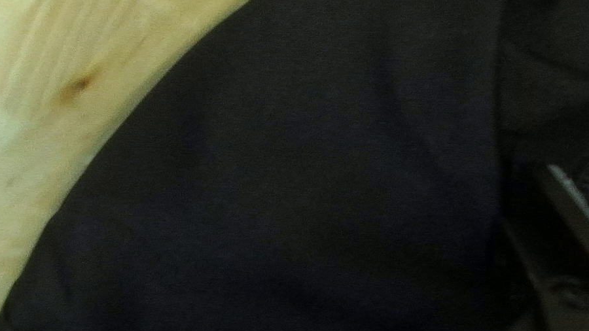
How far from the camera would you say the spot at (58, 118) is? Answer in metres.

0.271 m.

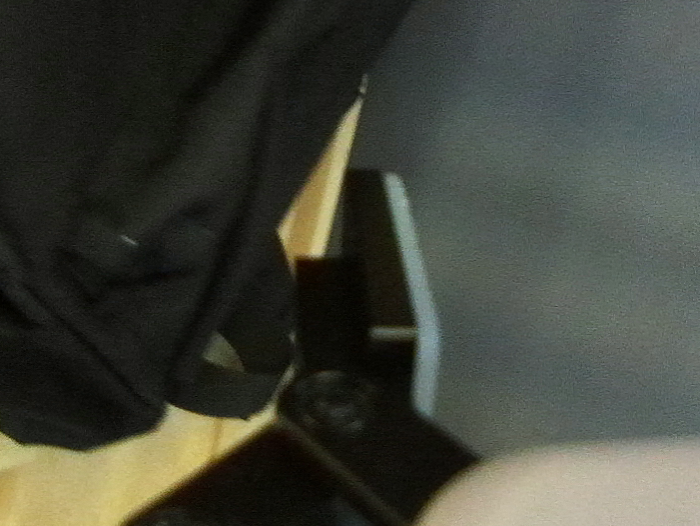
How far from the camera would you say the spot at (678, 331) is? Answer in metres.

0.744 m.

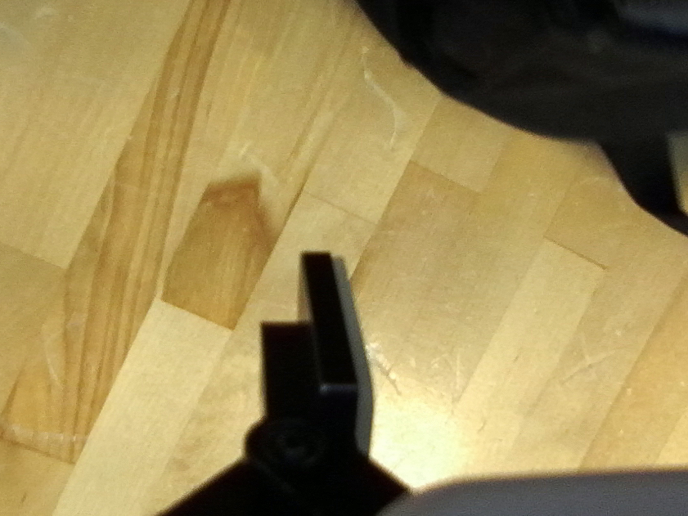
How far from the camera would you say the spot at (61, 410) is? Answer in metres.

0.260 m.

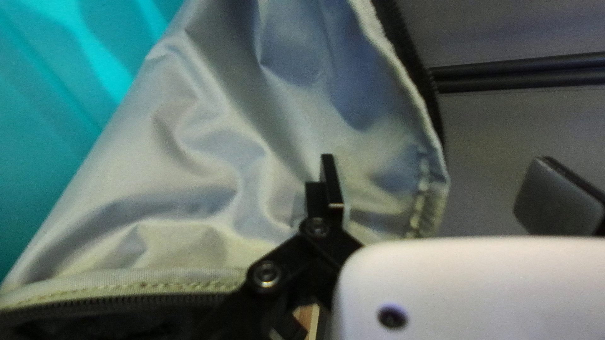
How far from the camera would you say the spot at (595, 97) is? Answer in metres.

0.484 m.

